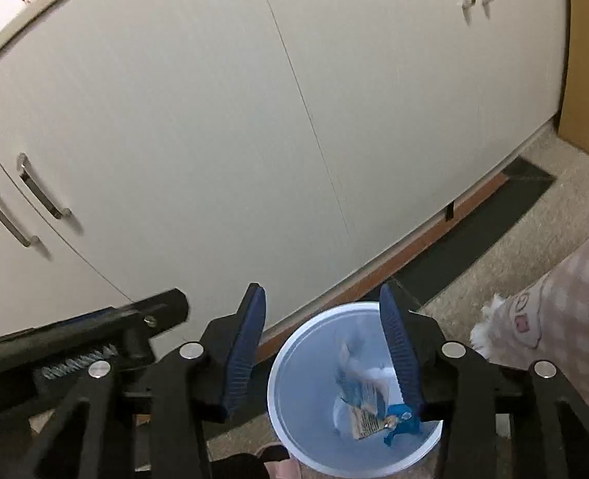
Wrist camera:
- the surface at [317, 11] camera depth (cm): 31.9
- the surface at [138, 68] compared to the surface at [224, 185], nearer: surface at [138, 68]
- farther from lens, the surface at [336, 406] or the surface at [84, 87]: surface at [336, 406]
